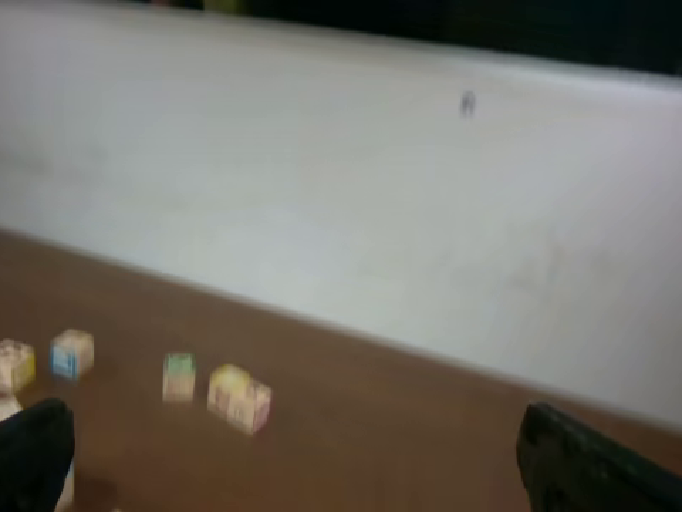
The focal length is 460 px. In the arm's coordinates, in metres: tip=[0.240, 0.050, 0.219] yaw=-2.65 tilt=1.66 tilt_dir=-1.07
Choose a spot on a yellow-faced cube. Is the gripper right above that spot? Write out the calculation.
Yellow-faced cube: pixel (9, 364)
Where the gripper would land: below the image
Gap right in the image ≈ -0.235 m
Gap up in the image ≈ 0.287 m
Image right, in the arm's axes = (cos(yaw), sin(yaw)) = (cos(-2.65), sin(-2.65)) = (-0.882, -0.472)
Image up, in the arm's axes = (-sin(yaw), cos(yaw)) = (0.472, -0.882)
Move = gap right · image right + gap up · image up = -0.235 · (-0.882, -0.472) + 0.287 · (0.472, -0.882) = (0.343, -0.142) m
New position = tip + move = (0.240, 0.050) + (0.343, -0.142) = (0.583, -0.092) m
Length of the move = √(0.343² + (-0.142)²) = 0.371 m
Lined up (within 0.02 m)? 0.371 ≥ 0.02, so no
